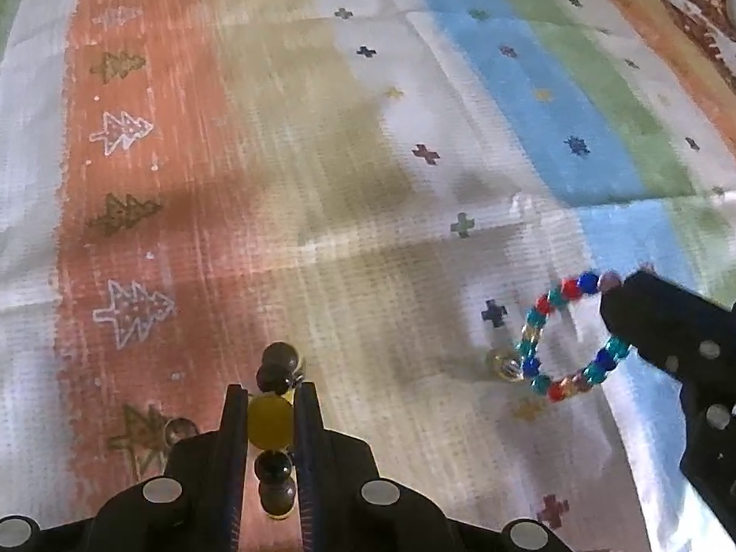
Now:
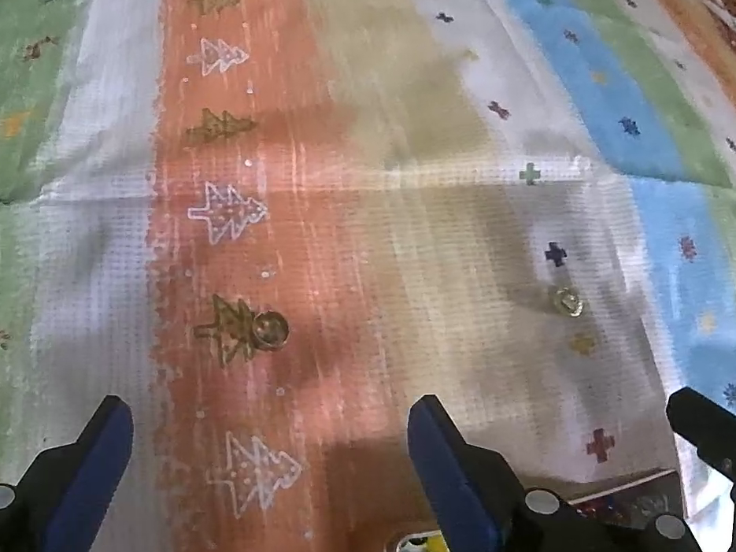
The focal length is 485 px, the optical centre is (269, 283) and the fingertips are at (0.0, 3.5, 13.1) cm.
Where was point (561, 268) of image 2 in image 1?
[501, 328]
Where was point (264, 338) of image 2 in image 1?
[177, 445]
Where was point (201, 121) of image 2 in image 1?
[104, 209]
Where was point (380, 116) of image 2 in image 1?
[294, 180]
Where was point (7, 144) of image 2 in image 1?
out of view
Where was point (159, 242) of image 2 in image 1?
[67, 351]
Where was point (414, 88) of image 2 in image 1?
[332, 141]
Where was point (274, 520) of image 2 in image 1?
out of view
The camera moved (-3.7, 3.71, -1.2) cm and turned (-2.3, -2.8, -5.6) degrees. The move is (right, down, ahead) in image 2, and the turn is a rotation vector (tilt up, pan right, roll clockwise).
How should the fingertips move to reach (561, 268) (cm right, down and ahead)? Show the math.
Match in image 1: (501, 328)
Lens distortion: too large to triangulate
Estimated depth ~ 25.2 cm
Right of the camera ~ 17.5 cm
Down from the camera ~ -0.9 cm
Offset = (right, down, depth) - fingertips = (17.5, -0.9, 25.2) - (0.0, 3.5, 13.1) = (17.5, -4.4, 12.1) cm
Between the fingers? no
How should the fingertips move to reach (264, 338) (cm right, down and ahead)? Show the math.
Match in image 1: (177, 445)
Lens distortion: too large to triangulate
Estimated depth ~ 23.3 cm
Right of the camera = (x - centre x) * depth / focal length = (264 - 269) * 23.3 / 485 = -0.2 cm
Down from the camera = (y - centre y) * depth / focal length = (338 - 283) * 23.3 / 485 = 2.6 cm
Offset = (right, down, depth) - fingertips = (-0.2, 2.6, 23.3) - (0.0, 3.5, 13.1) = (-0.2, -0.9, 10.2) cm
Between the fingers? no
